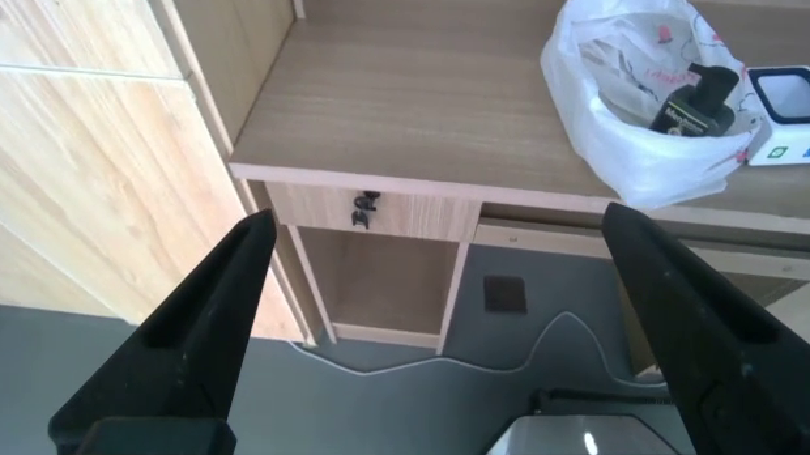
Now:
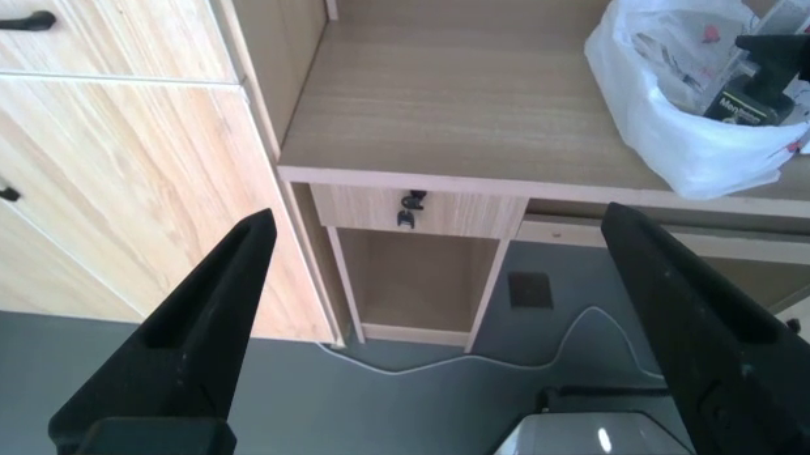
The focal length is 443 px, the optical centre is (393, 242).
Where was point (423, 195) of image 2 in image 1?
[377, 196]
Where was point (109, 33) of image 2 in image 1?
[47, 23]
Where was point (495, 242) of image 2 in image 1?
[455, 245]
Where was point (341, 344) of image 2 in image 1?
[312, 343]
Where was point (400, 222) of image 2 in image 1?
[355, 223]
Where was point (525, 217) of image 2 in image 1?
[481, 221]
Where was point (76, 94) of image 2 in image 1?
[21, 85]
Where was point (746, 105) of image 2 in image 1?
[689, 115]
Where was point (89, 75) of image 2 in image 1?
[32, 65]
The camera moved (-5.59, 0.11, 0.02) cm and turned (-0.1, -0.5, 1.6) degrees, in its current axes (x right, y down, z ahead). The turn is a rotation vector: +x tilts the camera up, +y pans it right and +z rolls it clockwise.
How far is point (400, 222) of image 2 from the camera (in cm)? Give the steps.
Same point in image 1: (355, 223)
Lens distortion: small
Corrected for the turn = (355, 223) rotated by (0.1, 0.5, -1.6) degrees = (358, 223)
Disparity in x = 358 − 400 = -42 px
Pixels from centre = 358 − 393 = -35 px
Depth = (focal length × move right − pixels from centre × move ahead) ÷ disparity = (443 × (-5.59) − (-35) × 0.02) ÷ (-42) = (-2476.37 − (-0.7)) ÷ (-42) = -2475.67 ÷ (-42) = 58.9 cm
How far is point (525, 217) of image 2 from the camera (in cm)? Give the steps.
Same point in image 1: (481, 221)
Lens distortion: small
Corrected for the turn = (481, 221) rotated by (0.1, 0.5, -1.6) degrees = (484, 218)
Disparity in x = 484 − 525 = -41 px
Pixels from centre = 484 − 393 = 91 px
Depth = (focal length × move right − pixels from centre × move ahead) ÷ disparity = (443 × (-5.59) − 91 × 0.02) ÷ (-41) = (-2476.37 − 1.82) ÷ (-41) = -2478.19 ÷ (-41) = 60.4 cm
